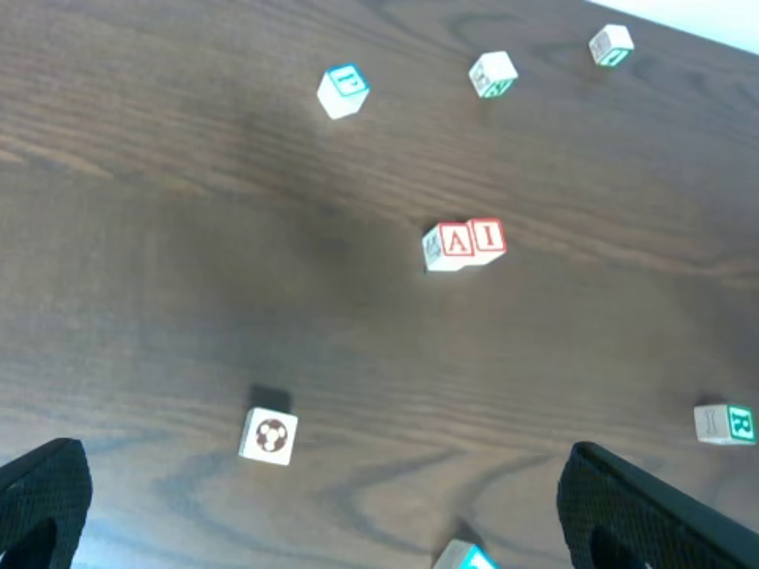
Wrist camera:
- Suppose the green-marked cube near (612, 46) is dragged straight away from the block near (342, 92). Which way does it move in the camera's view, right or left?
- Right.
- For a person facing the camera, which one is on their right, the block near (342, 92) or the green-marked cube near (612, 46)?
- The block.
